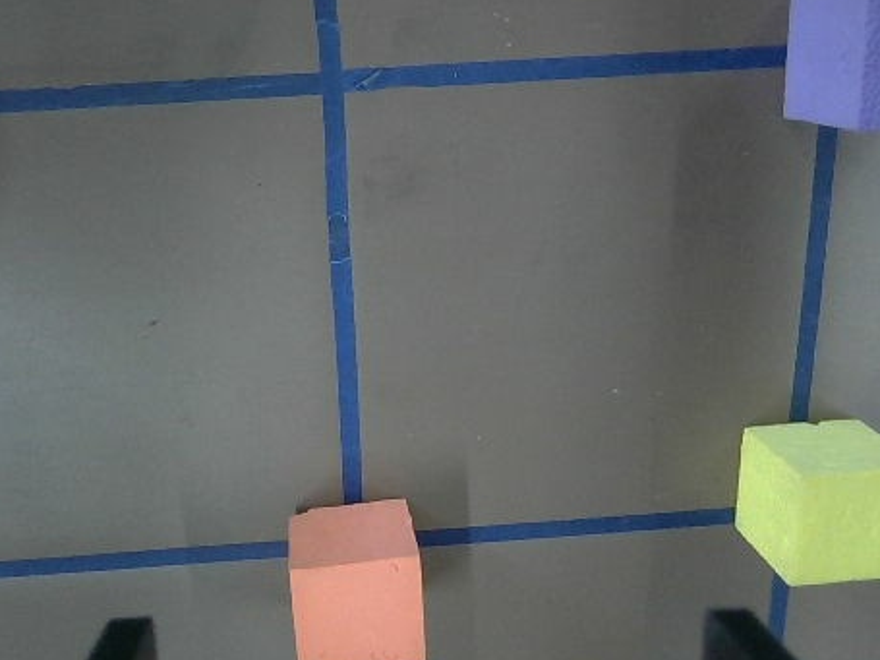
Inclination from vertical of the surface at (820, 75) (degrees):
0 degrees
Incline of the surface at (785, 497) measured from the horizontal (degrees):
88 degrees
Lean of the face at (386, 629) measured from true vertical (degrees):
89 degrees
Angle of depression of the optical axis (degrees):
70 degrees
